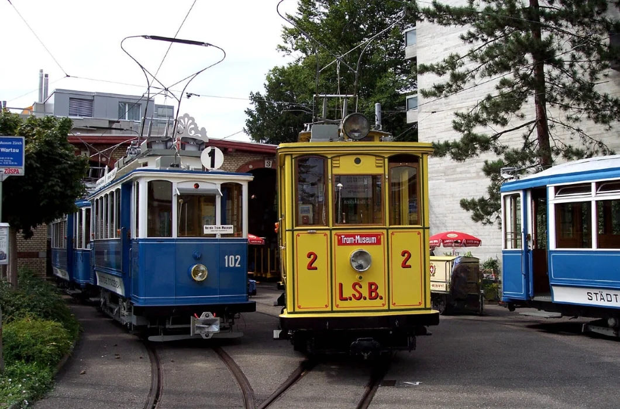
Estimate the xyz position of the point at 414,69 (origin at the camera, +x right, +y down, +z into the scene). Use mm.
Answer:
(2896, -3718, 19000)

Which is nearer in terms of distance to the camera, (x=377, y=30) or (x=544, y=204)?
(x=544, y=204)

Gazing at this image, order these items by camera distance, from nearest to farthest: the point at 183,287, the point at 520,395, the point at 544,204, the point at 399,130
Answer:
the point at 520,395, the point at 183,287, the point at 544,204, the point at 399,130

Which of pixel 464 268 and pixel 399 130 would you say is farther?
pixel 399 130

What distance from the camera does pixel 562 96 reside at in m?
16.6

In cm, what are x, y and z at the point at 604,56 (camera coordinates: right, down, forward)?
(674, -338, 1577)

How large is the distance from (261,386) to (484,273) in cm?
1423

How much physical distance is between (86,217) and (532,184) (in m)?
11.0

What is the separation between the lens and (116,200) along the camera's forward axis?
41.0 feet

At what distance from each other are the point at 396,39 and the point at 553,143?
18.1 m

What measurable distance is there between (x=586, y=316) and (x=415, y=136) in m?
25.7

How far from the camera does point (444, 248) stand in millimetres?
24031

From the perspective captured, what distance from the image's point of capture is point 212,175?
1123 cm

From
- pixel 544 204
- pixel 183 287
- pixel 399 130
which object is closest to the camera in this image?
pixel 183 287

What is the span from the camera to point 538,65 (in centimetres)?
1653

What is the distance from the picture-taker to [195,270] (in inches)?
428

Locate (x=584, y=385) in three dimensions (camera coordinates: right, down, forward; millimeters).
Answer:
(3147, 2081, 7895)

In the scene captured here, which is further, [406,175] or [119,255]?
[119,255]

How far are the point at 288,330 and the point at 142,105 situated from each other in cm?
3952

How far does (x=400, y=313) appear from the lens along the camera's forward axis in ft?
27.6

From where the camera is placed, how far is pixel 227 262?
11.1 metres

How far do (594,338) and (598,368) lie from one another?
11.0 ft

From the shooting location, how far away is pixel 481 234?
23.0 meters
